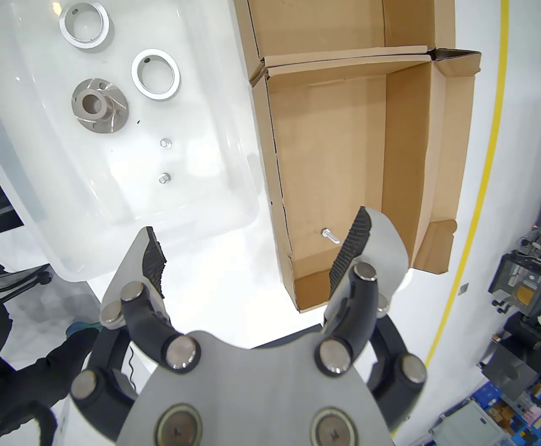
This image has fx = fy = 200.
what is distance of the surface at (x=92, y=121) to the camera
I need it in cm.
About 20.7 cm.
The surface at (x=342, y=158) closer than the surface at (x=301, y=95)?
No.
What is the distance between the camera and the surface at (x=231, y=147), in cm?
About 26.7 cm.
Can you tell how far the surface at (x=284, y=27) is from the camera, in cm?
About 22.9 cm.
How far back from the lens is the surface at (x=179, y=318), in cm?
About 34.8 cm.
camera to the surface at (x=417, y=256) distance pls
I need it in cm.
About 35.5 cm.
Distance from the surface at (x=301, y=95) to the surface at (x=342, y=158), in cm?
About 11.0 cm.
